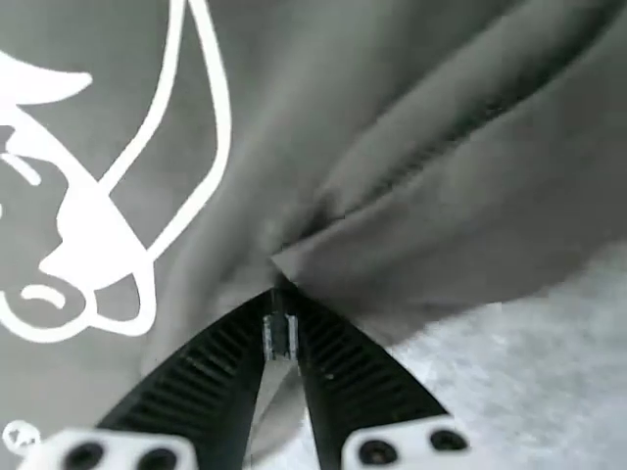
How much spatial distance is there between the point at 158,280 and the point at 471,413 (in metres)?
0.118

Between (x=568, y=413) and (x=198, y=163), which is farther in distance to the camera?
(x=568, y=413)

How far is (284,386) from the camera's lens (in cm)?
14.5

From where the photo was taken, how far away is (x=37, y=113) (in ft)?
0.369

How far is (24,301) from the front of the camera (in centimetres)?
14.3

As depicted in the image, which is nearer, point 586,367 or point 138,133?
point 138,133

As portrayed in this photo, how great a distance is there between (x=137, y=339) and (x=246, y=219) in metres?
0.061

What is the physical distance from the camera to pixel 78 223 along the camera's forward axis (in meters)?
0.128

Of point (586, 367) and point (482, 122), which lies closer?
point (482, 122)

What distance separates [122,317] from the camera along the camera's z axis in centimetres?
14.5

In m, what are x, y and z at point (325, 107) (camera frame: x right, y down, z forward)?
(0.006, -0.030, 0.107)

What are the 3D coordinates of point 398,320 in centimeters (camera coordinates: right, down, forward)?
(2.9, 2.7, 13.3)

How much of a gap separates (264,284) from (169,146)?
0.048 m

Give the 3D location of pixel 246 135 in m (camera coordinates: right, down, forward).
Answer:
(-0.014, -0.024, 0.112)

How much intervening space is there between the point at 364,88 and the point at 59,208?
8.9cm

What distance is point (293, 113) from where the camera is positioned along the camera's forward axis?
10.8cm

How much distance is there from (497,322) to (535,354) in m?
0.022

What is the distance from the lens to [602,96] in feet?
0.325

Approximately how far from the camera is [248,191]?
0.119 metres

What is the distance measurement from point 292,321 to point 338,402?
3.5 centimetres

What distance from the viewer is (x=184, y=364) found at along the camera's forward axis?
95mm
